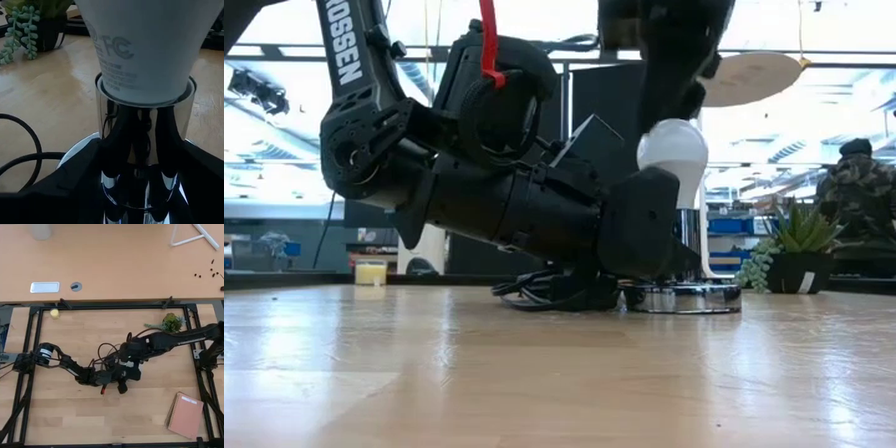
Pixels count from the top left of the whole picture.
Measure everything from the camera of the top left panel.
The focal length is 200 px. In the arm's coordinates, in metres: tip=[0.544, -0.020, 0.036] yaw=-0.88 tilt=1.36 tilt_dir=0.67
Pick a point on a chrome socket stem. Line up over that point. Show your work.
Chrome socket stem: at (139, 146)
Where the gripper would land: (132, 196)
Error right in the image ~ -0.004 m
Error up in the image ~ -0.020 m (measured parallel to the ground, though from here the point appears above the landing spot)
Image right, in the arm's axes = (cos(yaw), sin(yaw)) = (cos(-0.88), sin(-0.88)) = (0.637, -0.771)
Image up, in the arm's axes = (-sin(yaw), cos(yaw)) = (0.771, 0.637)
Move = error right * image right + error up * image up = -0.004 * (0.637, -0.771) + (-0.020) * (0.771, 0.637) = (-0.018, -0.010) m
Goal = tip + move = (0.544, -0.020) + (-0.018, -0.010) = (0.526, -0.030) m
Length of the move = sqrt((-0.018)**2 + (-0.010)**2) = 0.021 m
Lined up already (within 0.02 m)? 0.021 >= 0.02, so no
